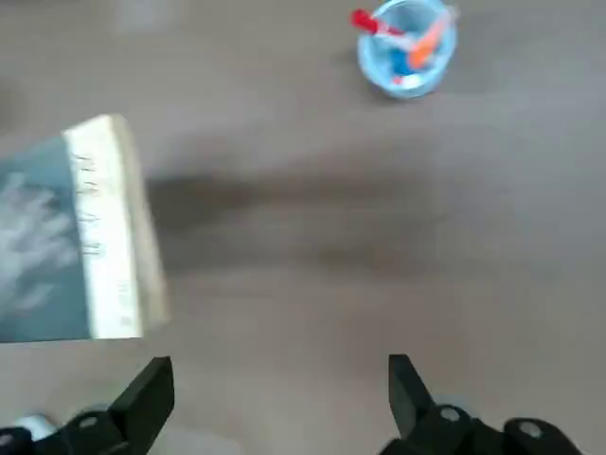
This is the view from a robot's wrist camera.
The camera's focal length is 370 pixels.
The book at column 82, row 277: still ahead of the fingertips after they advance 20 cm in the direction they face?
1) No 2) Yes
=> 1
